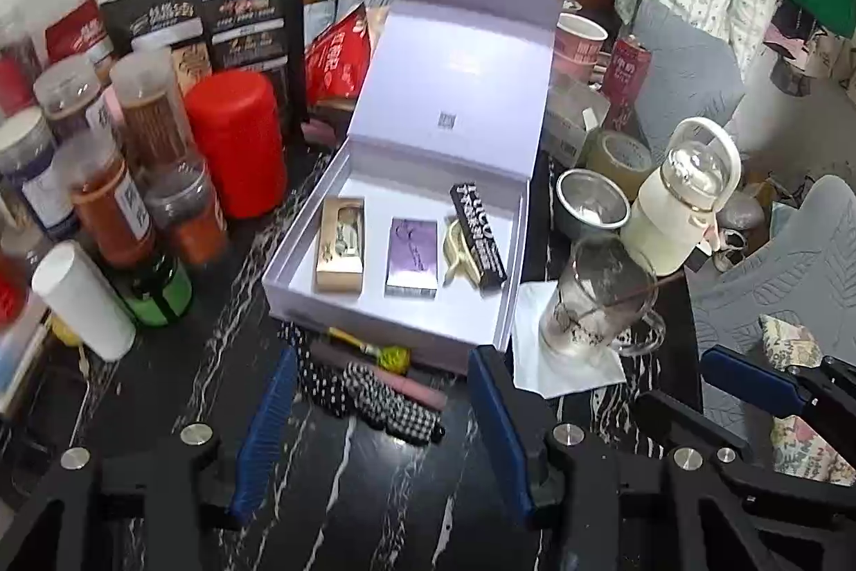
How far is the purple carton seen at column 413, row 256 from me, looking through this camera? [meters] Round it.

0.44 meters.

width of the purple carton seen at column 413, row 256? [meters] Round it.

0.05 meters.

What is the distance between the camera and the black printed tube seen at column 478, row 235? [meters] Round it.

0.44 meters.

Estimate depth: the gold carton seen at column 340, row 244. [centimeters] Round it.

42 centimeters.

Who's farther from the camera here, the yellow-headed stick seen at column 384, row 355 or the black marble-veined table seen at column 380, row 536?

The yellow-headed stick.

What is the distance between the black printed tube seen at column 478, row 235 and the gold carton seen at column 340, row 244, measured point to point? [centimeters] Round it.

14 centimeters.

